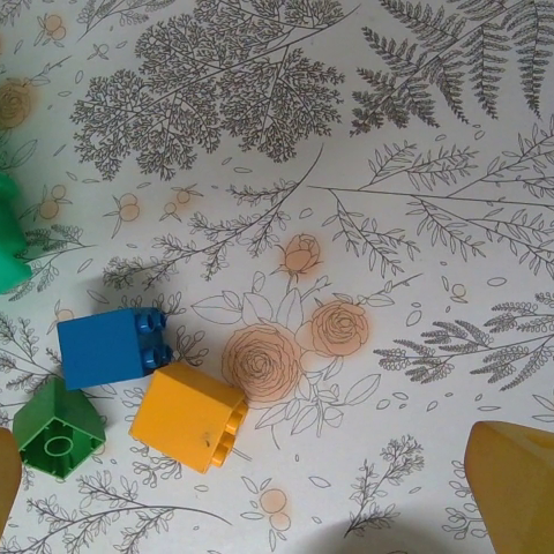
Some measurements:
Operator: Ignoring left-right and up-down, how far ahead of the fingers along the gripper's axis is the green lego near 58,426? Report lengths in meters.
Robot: 0.097 m
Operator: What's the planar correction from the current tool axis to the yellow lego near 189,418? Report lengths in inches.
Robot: 0.8 in to the left, then 2.6 in down
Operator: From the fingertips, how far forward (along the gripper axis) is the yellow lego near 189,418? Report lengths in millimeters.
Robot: 80 mm
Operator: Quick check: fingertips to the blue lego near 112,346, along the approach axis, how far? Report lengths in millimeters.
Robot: 100 mm
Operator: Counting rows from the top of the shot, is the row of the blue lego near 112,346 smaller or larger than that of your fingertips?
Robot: smaller
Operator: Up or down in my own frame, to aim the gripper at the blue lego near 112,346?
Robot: down
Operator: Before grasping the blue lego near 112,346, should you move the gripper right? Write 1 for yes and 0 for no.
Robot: 0
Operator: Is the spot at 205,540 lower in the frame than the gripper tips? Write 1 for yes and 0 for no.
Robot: 1
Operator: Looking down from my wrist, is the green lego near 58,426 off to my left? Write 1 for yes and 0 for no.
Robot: 1
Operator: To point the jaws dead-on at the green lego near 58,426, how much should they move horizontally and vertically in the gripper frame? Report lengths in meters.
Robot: 0.087 m to the left, then 0.086 m down
